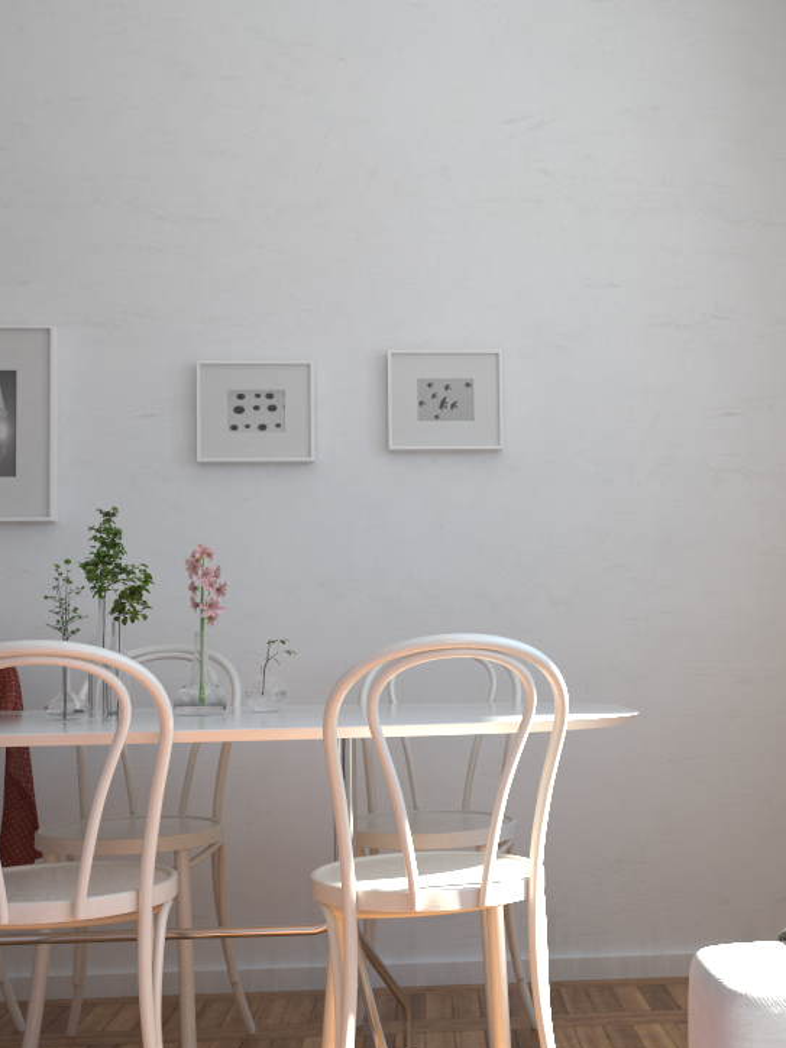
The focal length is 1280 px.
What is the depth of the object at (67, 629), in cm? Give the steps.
Edges: (63, 560), (66, 719)
Real span ≈ 30.6 cm
Span in the image = sqrt((66 - 63)^2 + (719 - 560)^2) = 159 px
Depth = focal length * real span / span in the image = 1280 * 30.6 / 159 = 246.3 cm
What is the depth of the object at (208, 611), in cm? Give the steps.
Edges: (200, 544), (197, 715)
Real span ≈ 34.7 cm
Span in the image = sqrt((200 - 197)^2 + (715 - 544)^2) = 171 px
Depth = focal length * real span / span in the image = 1280 * 34.7 / 171 = 259.7 cm
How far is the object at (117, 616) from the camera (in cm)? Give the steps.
Edges: (107, 552), (115, 716)
Real span ≈ 30.3 cm
Span in the image = sqrt((115 - 107)^2 + (716 - 552)^2) = 164 px
Depth = focal length * real span / span in the image = 1280 * 30.3 / 164 = 236.5 cm
